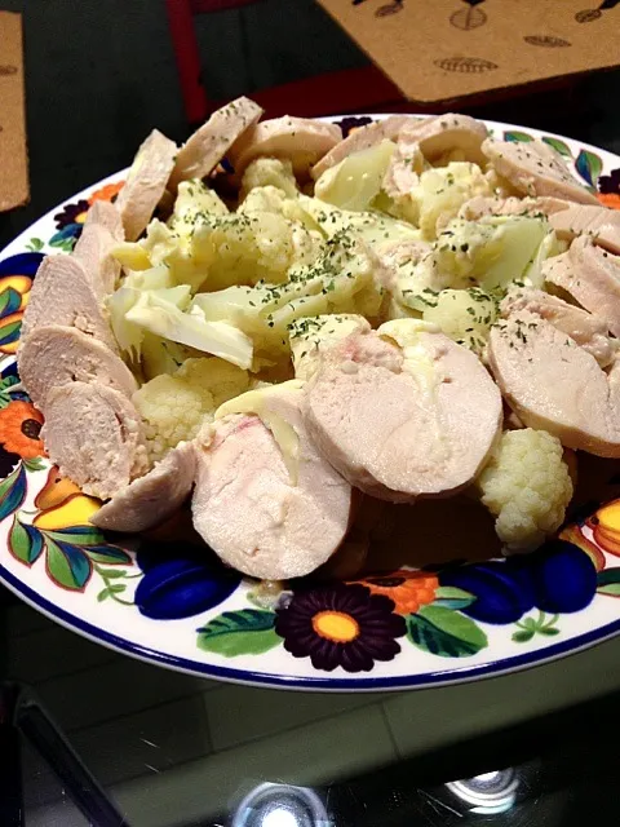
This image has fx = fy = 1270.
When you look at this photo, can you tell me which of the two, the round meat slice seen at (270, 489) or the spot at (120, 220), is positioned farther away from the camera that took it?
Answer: The spot at (120, 220).
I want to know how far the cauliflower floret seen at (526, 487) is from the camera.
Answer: 41.5 cm.
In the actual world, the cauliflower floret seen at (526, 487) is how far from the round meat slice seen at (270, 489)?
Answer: 8.5 cm.
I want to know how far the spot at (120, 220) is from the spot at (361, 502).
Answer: 18.5 cm.
